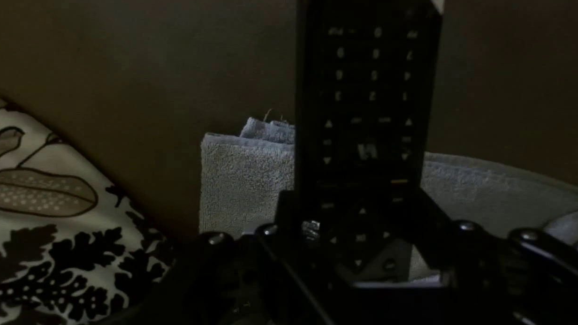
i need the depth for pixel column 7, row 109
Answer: 315 millimetres.
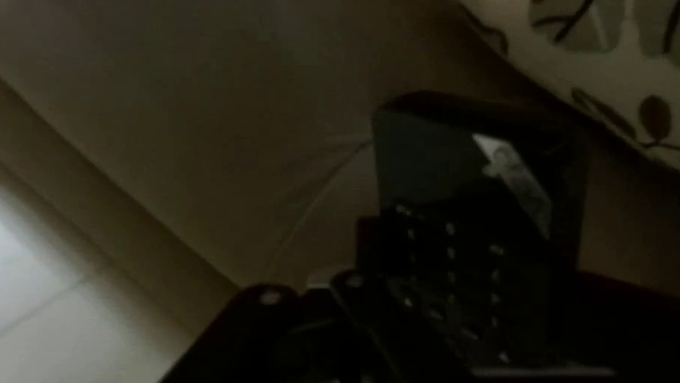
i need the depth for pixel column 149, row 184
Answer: 253 millimetres.
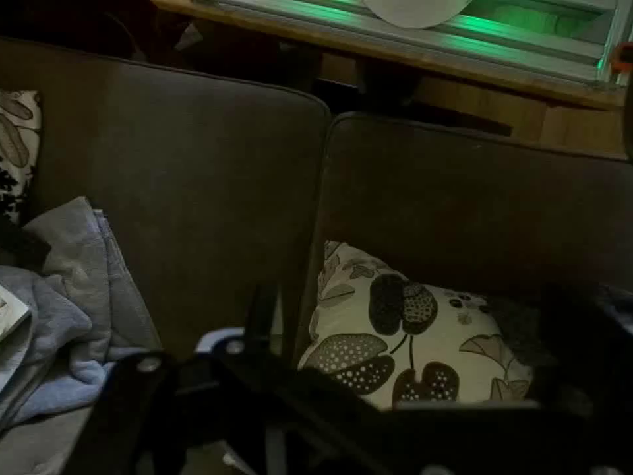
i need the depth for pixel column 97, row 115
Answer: 893 millimetres.
